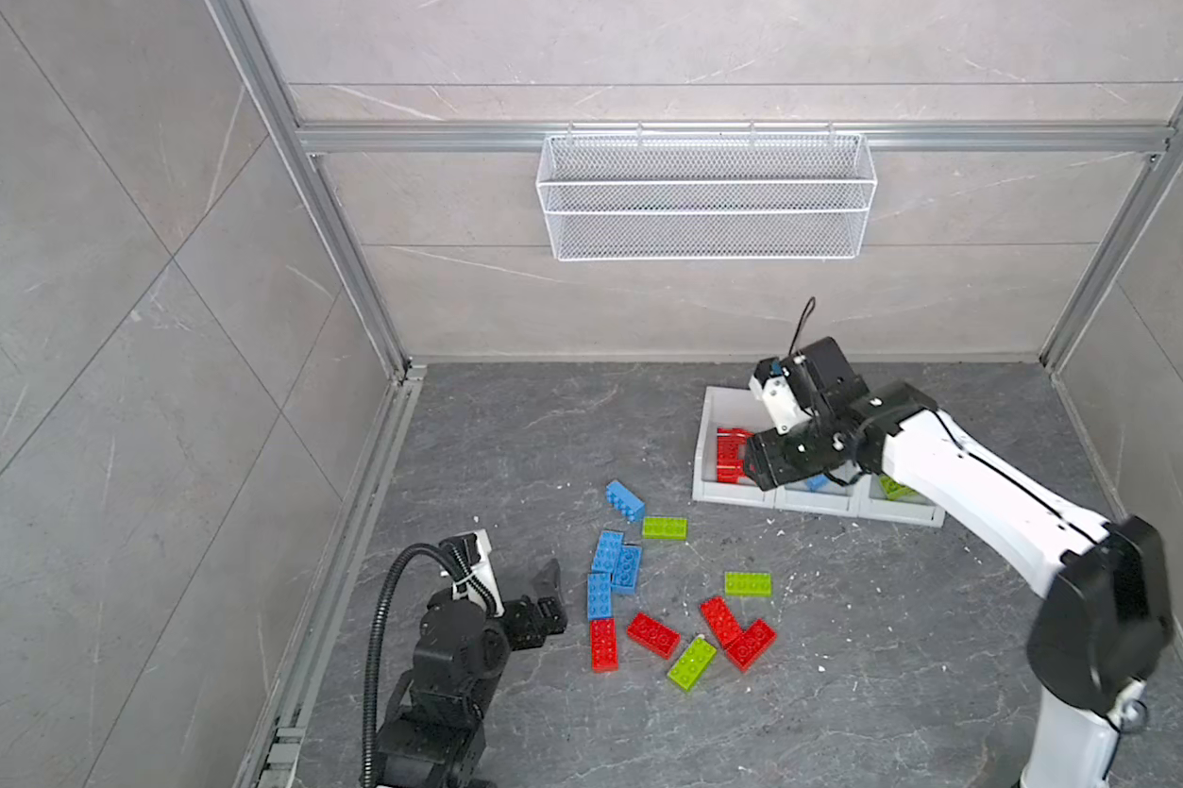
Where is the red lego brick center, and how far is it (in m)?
(717, 612), 0.911 m
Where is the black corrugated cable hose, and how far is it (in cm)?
(430, 547), 62.6 cm
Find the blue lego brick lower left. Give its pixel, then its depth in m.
(600, 582), 0.939 m
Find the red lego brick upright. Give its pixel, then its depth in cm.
(604, 636), 89.4 cm
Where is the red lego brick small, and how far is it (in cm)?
(657, 637), 89.1 cm
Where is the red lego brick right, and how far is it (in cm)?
(751, 643), 88.7 cm
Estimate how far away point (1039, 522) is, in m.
0.520
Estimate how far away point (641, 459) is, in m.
1.097
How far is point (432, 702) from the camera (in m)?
0.608
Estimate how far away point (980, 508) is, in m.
0.553
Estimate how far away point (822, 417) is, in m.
0.724
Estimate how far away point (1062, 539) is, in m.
0.507
